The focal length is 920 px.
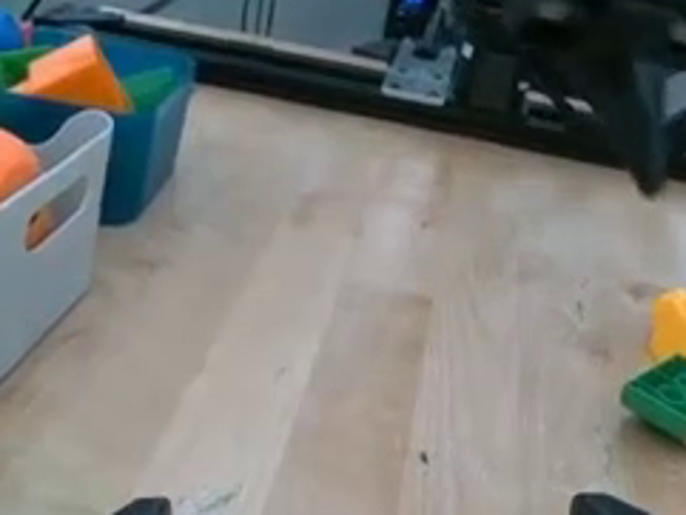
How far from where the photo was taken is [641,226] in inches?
25.02

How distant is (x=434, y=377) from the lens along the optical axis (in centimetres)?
43.4

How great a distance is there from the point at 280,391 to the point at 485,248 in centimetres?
20.8

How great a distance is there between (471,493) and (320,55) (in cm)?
50.8

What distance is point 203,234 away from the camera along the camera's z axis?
0.523 metres

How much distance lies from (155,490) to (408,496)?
0.099 meters

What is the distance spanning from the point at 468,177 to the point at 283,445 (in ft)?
1.118

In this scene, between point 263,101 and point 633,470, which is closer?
point 633,470

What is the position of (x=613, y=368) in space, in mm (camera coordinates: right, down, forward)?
(134, 56, 466)

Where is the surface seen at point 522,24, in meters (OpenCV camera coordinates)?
(0.078, -0.101, 0.426)

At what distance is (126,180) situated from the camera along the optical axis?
19.83 inches

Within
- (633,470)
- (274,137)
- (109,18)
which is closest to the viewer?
(633,470)

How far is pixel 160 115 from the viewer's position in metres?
0.500

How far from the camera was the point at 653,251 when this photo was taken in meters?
0.604

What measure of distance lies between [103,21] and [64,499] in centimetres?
57.7

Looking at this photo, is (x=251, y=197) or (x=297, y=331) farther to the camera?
(x=251, y=197)

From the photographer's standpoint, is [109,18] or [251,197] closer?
[251,197]

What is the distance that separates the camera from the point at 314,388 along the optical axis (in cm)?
40.8

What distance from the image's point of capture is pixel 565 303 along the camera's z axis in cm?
52.1

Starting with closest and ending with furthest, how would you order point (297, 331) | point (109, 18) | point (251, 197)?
point (297, 331) → point (251, 197) → point (109, 18)

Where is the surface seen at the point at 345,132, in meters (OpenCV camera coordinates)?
(0.000, -0.092, 0.706)

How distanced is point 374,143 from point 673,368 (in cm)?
32.0

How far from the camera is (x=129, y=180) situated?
0.505 metres
